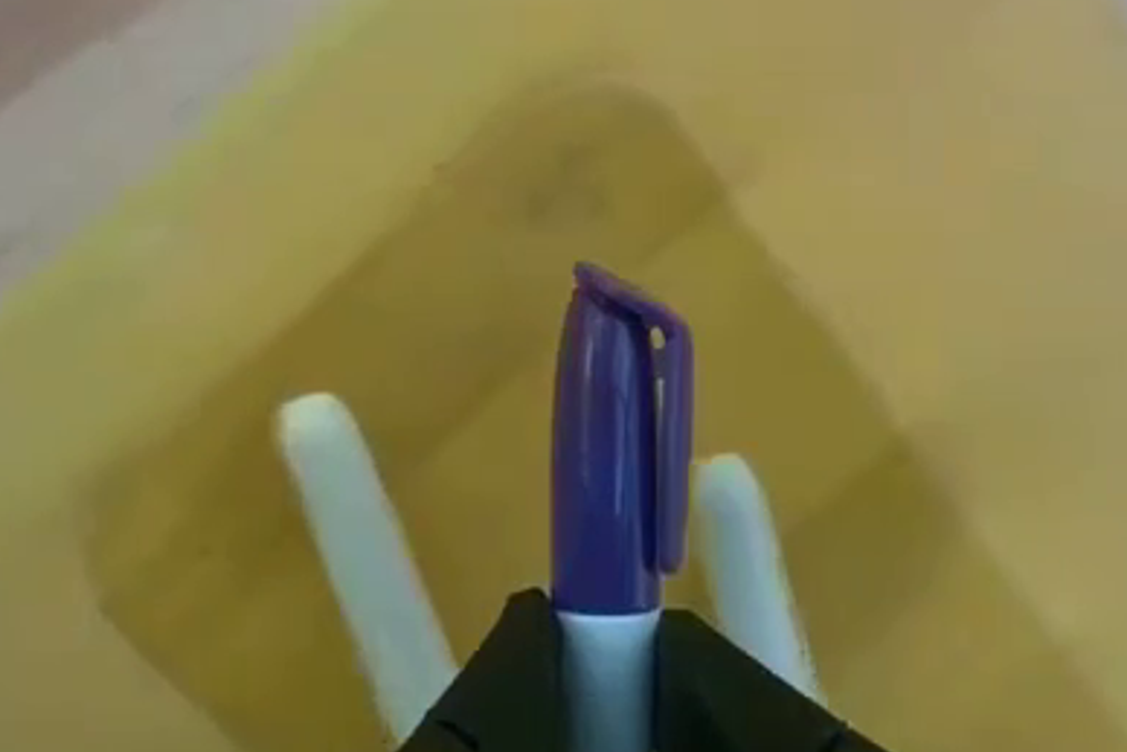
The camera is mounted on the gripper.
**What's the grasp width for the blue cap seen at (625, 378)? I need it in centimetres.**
1.5 cm

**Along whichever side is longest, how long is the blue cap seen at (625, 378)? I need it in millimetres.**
36 mm

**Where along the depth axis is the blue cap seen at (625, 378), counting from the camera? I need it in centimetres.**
10.2 cm

